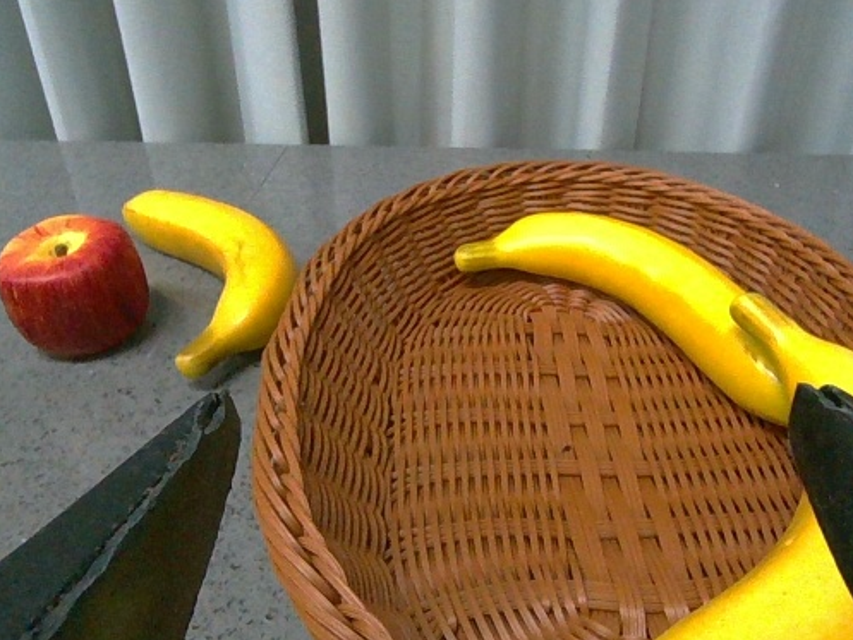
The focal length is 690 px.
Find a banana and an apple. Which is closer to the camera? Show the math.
Banana: at (210, 234), depth ~ 40.2 cm
Apple: at (69, 273), depth ~ 33.0 cm
Depths: 33.0 < 40.2
Closer: apple
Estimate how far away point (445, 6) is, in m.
0.587
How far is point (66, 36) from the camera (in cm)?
59.5
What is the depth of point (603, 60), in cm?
60.1
